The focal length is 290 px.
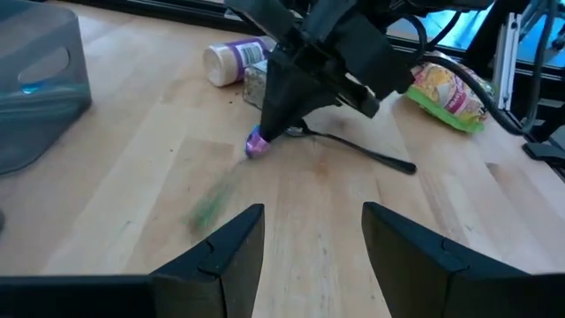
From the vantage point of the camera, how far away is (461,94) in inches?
14.07

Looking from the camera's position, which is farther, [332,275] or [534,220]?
[534,220]

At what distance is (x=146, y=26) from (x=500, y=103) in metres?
0.56

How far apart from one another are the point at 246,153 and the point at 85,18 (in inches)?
14.47

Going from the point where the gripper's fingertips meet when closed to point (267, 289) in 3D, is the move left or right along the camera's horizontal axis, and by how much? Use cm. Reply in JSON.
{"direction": "left", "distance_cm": 2.2}

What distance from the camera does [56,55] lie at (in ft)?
0.74

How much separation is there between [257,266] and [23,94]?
223mm

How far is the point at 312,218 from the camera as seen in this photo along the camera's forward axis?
231mm

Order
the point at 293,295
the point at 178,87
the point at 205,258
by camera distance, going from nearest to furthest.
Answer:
1. the point at 205,258
2. the point at 293,295
3. the point at 178,87

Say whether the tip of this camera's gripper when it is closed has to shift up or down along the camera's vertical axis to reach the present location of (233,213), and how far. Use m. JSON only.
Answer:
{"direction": "down", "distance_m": 0.021}

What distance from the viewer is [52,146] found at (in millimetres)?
241

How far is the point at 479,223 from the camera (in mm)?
255

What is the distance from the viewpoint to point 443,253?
0.07 metres

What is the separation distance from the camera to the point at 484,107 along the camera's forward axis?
354 millimetres

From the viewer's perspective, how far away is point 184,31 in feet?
1.46

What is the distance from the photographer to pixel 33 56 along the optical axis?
202mm

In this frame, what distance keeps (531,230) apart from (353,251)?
18.0cm

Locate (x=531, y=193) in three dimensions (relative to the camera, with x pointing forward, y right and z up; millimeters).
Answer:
(298, 260, -33)

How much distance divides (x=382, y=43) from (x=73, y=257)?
0.25 m

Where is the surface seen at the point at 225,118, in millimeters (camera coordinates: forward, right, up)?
(305, -63, 46)

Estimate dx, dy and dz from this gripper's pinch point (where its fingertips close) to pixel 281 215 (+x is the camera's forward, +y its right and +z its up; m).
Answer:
(0.120, -0.013, -0.024)

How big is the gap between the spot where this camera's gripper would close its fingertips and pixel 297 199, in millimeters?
135

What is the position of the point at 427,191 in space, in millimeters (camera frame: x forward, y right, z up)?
(276, 139, -28)

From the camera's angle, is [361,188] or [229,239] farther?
[361,188]

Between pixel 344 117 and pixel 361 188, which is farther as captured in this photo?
pixel 344 117

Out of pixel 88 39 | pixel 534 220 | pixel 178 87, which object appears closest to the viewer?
pixel 534 220

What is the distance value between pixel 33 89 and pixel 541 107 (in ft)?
2.44
